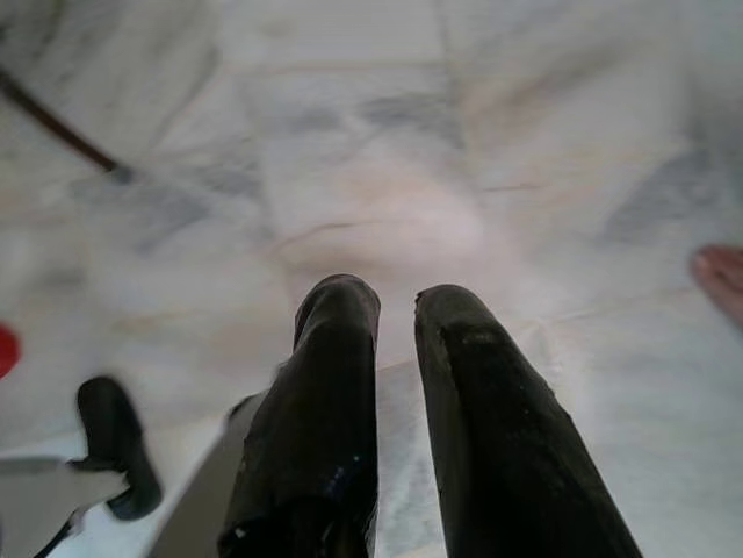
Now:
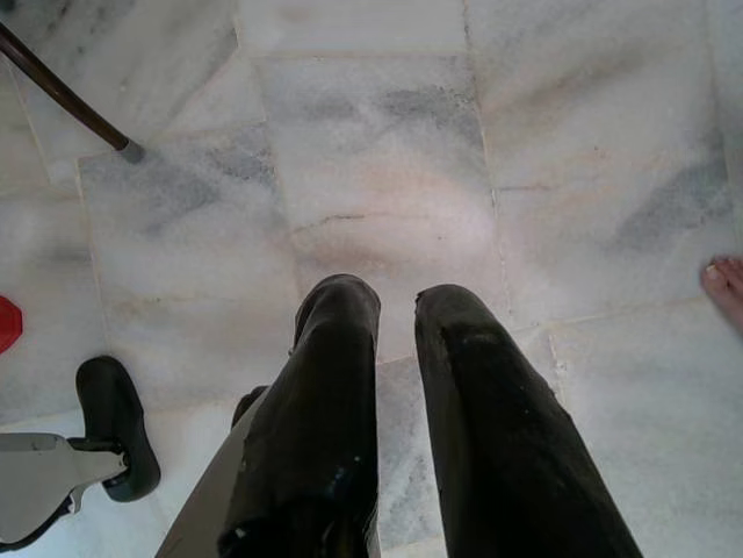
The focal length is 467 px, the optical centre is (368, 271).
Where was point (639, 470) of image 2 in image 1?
[641, 463]
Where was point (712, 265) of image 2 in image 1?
[701, 255]
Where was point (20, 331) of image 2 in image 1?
[17, 357]
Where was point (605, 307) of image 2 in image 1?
[597, 302]
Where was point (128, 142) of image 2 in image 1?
[116, 164]
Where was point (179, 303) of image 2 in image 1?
[174, 320]
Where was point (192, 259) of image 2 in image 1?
[184, 276]
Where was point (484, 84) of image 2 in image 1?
[465, 88]
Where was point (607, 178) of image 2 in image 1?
[592, 174]
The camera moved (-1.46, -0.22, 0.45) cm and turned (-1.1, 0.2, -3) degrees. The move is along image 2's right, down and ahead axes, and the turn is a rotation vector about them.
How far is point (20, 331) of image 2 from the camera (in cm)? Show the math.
In image 1: (17, 357)
Lens distortion: small
With the camera's turn undone = (17, 357) rotated by (1.1, -0.2, 3) degrees = (12, 329)
Disparity in x = 12 - 20 = -8 px, too small to triangulate
Depth ≈ 63.0 cm
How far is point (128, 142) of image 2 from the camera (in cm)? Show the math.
In image 1: (116, 164)
Lens distortion: small
With the camera's turn undone = (116, 164) rotated by (1.1, -0.2, 3) degrees = (119, 141)
Disparity in x = 119 - 128 = -9 px, too small to triangulate
Depth ≈ 61.9 cm
